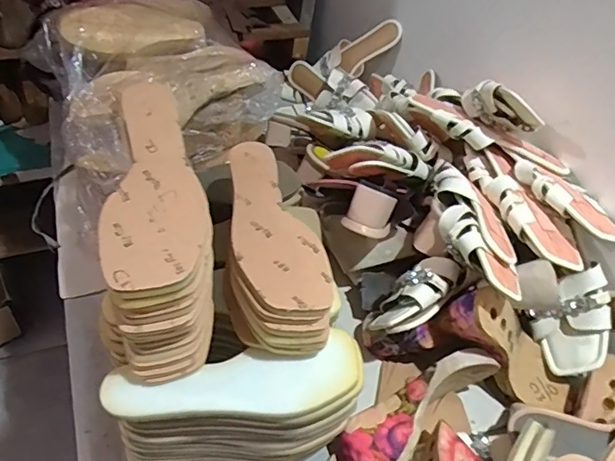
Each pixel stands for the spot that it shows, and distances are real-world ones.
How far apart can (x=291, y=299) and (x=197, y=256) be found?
0.099m

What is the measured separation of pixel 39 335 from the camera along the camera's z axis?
4.770 feet

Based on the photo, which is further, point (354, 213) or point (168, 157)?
point (354, 213)

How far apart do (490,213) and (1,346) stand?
140.3cm

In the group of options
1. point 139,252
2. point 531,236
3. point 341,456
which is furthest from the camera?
point 531,236

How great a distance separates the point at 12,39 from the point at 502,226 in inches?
40.61

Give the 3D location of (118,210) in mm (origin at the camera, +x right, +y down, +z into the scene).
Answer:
(-155, -16, 406)

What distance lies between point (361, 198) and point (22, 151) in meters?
0.869

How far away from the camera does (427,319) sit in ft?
2.054

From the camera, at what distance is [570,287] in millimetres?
687

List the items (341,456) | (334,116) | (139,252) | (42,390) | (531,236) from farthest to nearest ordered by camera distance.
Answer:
(42,390) > (334,116) > (531,236) > (341,456) > (139,252)

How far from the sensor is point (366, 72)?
112.6cm

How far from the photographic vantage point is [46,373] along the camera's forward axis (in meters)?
1.470

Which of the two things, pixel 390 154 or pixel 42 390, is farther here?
pixel 42 390

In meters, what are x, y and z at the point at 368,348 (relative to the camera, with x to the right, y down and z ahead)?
(0.083, 0.162, 0.701)

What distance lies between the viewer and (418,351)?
682 millimetres

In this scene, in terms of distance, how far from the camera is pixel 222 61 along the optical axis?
690 mm

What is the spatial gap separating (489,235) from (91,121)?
0.529m

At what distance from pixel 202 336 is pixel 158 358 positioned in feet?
0.139

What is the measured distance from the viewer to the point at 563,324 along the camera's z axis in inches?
27.18

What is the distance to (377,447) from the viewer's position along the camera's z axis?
565 millimetres

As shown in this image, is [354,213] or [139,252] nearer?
[139,252]

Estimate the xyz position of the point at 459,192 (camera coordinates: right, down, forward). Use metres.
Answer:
(0.199, -0.050, 0.680)
